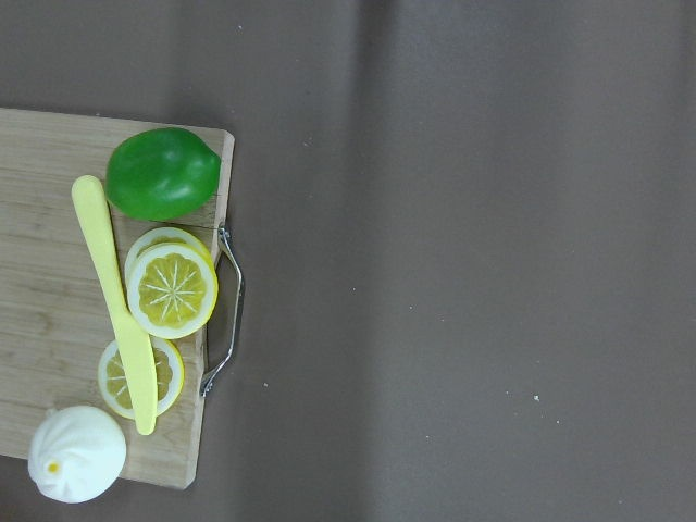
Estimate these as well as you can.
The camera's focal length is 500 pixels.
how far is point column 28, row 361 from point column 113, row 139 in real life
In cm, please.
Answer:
That's roughly 16.2 centimetres.
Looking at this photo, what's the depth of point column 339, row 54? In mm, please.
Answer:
It's 333 millimetres away.
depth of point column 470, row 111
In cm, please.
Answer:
Approximately 32.4 centimetres.
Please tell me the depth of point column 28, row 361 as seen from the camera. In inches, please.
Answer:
I'd say 13.5 inches.
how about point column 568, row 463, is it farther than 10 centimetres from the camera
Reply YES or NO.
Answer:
YES
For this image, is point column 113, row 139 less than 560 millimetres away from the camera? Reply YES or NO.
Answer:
YES
